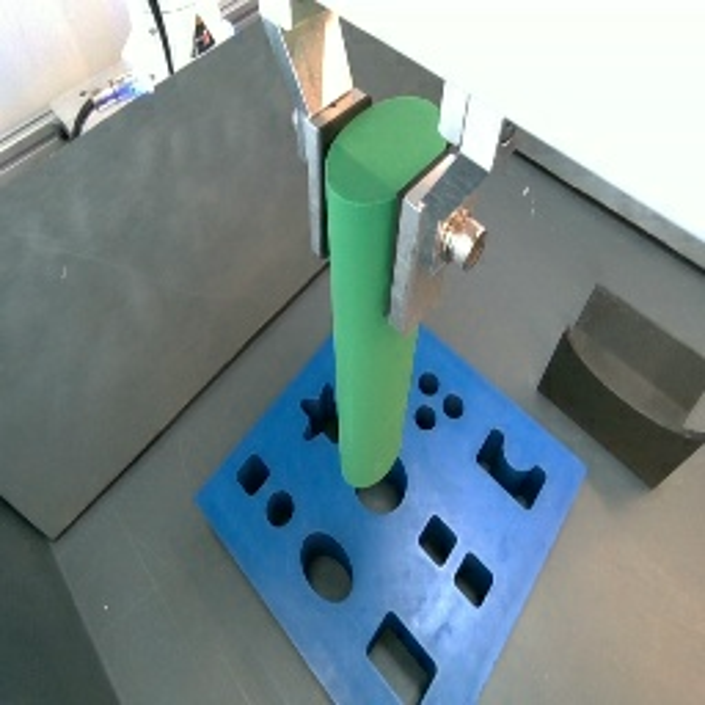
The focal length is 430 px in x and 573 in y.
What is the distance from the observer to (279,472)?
35.9cm

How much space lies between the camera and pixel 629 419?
37.1 centimetres

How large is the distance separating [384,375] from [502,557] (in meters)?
0.21

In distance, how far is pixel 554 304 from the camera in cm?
48.5

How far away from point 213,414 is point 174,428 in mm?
40

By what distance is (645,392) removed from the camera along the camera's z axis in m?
0.42

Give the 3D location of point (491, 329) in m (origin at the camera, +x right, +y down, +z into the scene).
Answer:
(0.162, -0.022, 0.474)

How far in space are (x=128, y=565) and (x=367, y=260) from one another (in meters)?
0.36

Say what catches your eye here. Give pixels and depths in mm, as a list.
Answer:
- blue block [381,587]: 317 mm

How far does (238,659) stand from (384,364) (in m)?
0.27

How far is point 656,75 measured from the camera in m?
0.06

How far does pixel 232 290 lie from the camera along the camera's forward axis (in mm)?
458

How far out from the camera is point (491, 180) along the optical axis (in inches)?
22.85

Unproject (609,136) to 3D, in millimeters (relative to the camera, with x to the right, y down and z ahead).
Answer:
(41, -25, 66)

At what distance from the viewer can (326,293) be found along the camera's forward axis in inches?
19.88

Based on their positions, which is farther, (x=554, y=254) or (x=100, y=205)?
(x=554, y=254)

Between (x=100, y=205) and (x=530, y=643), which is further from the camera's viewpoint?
(x=100, y=205)

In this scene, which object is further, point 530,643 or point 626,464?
point 626,464
